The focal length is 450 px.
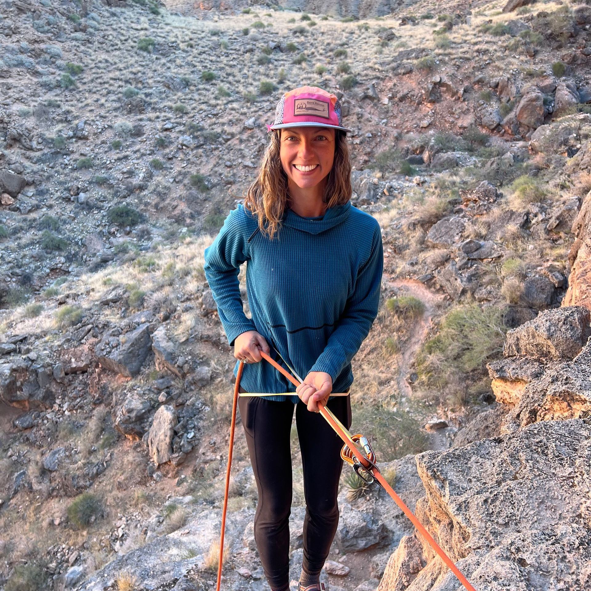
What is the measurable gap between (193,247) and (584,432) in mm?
10127

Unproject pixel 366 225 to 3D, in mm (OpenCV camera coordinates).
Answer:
(278, -274, 1769)

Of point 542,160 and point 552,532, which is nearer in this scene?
point 552,532

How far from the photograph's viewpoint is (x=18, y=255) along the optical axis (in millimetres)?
12047

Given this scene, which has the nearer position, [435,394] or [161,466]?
[435,394]

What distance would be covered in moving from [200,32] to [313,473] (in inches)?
961

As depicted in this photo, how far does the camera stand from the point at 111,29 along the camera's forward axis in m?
21.2

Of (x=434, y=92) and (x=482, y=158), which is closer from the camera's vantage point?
(x=482, y=158)

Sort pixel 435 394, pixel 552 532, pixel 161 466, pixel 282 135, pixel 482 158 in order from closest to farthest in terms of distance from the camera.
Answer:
pixel 552 532 < pixel 282 135 < pixel 435 394 < pixel 161 466 < pixel 482 158

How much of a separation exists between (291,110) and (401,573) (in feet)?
6.69

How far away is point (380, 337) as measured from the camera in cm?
612

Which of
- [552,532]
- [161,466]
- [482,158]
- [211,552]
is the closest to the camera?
[552,532]

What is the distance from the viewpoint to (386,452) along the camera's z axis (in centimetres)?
429

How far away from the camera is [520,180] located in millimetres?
8047

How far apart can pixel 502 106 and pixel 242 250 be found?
14.8m

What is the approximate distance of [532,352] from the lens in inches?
126

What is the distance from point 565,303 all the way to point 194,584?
3.42 metres

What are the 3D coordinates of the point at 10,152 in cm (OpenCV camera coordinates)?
(-916, -458, 1456)

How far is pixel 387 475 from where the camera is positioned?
3.43 meters

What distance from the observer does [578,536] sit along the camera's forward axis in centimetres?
128

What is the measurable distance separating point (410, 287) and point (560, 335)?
378 centimetres

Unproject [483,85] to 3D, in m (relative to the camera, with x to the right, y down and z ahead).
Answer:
(6.08, -6.81, 14.67)

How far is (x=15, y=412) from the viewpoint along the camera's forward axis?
7137 mm
